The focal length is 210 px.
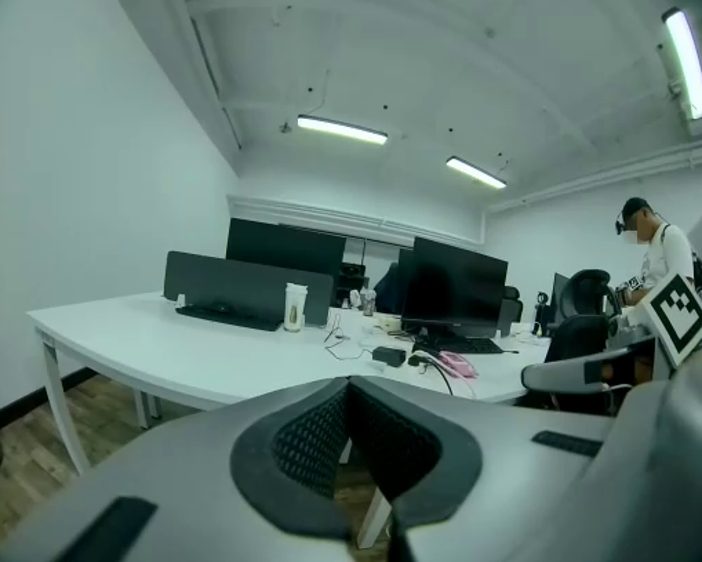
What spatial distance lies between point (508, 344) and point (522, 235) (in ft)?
11.63

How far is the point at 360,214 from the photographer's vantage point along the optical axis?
3.51m

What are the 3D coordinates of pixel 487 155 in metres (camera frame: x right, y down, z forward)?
(2.393, -2.167, 2.931)

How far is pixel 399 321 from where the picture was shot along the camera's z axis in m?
1.10

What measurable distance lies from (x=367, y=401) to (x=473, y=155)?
14.054 ft

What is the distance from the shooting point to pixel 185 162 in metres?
1.67

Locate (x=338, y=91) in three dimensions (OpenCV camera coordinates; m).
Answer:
(-0.142, -2.554, 2.214)

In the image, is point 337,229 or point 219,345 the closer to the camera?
point 219,345

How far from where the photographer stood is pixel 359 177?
356.2 cm

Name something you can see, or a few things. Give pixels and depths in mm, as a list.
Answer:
- table (174, 358): 392 mm

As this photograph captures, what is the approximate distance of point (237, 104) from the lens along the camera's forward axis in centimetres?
216.3

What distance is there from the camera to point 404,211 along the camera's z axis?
3796 mm

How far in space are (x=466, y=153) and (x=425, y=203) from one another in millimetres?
1206

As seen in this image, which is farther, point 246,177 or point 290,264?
point 246,177

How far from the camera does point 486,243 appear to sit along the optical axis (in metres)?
4.14

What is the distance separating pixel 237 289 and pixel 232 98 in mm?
3141

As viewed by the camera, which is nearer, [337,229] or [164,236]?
[164,236]

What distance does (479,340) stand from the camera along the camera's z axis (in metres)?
0.96
